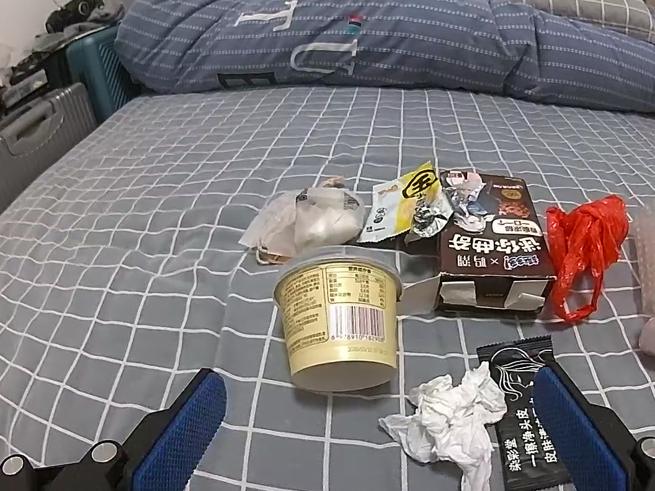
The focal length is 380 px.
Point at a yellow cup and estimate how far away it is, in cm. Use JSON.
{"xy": [340, 321], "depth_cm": 21.4}
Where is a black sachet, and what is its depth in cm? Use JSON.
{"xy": [530, 456], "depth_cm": 20.3}
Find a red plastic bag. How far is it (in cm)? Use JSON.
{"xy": [586, 246], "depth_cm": 28.4}
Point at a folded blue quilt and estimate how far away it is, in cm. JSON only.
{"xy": [381, 36], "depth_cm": 69.9}
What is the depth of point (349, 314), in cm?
21.6
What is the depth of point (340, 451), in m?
0.215
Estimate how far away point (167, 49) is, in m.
0.756
